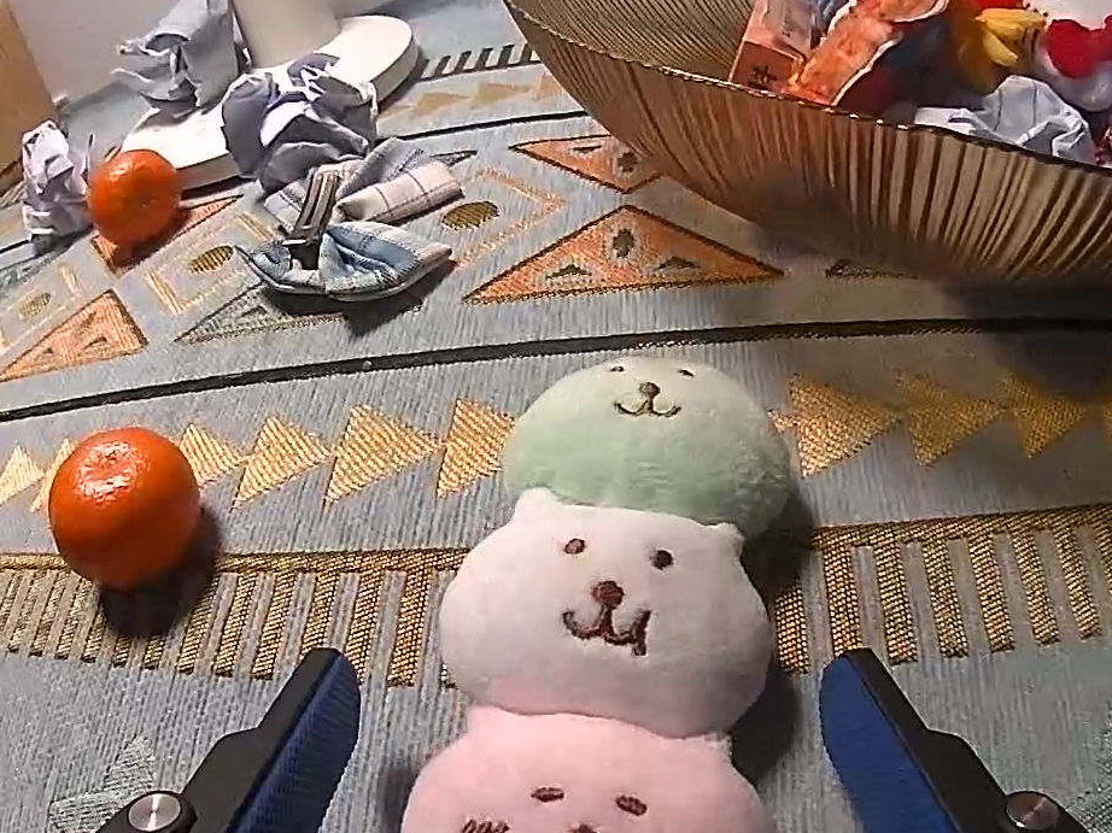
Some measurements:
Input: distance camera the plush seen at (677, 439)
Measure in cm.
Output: 12.8cm
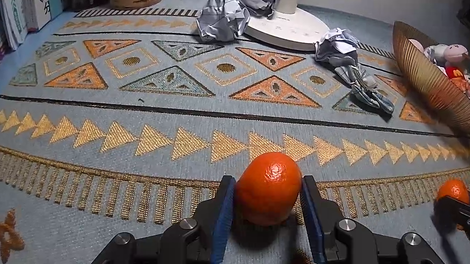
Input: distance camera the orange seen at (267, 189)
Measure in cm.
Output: 10.1cm
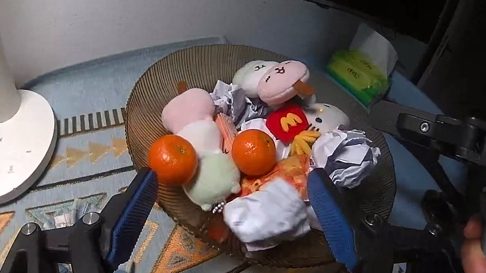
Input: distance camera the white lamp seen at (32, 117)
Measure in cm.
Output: 19.8cm
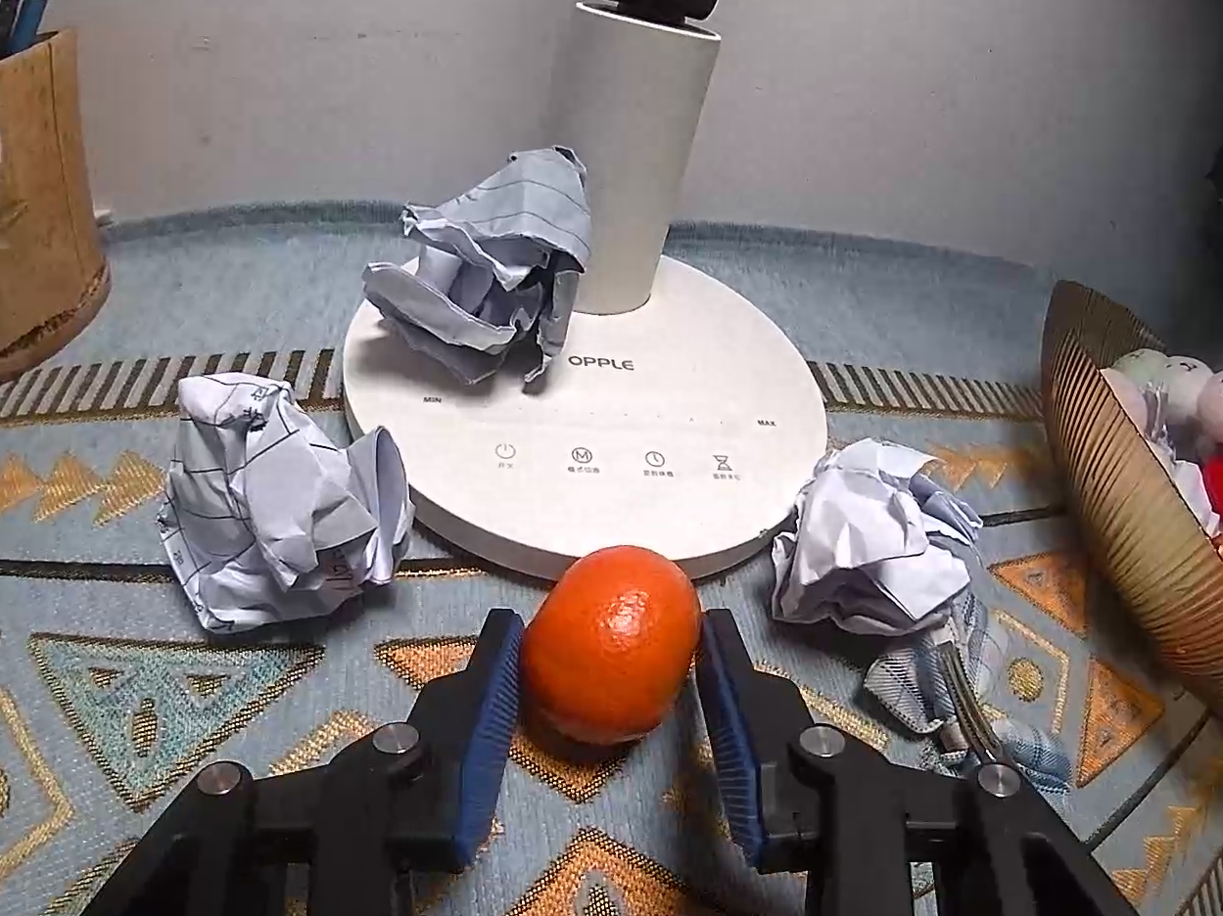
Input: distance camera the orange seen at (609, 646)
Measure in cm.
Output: 10.3cm
